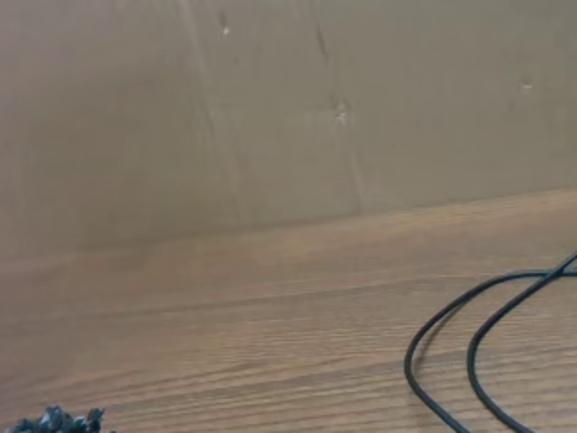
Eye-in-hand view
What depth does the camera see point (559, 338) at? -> 37 cm.
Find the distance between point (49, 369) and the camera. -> 54 cm.
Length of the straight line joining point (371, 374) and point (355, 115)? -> 31 cm.
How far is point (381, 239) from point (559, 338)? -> 24 cm.
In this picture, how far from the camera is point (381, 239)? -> 58 cm.
